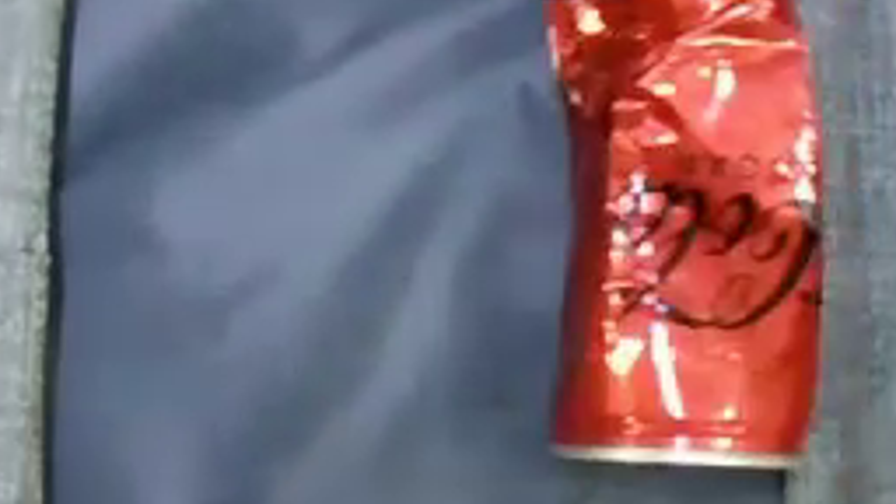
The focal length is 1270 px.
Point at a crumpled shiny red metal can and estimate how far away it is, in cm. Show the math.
Position in the image: (687, 152)
Edges: (572, 155), (820, 149)
Apparent size = √((820 - 572)² + (155 - 149)²) = 248 px
Real size ≈ 4.6 cm
Distance = focal length · real size / apparent size = 1270 · 4.6 / 248 = 23.6 cm
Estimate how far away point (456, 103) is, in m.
0.27
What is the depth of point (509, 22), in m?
0.27
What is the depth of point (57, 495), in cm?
26.0
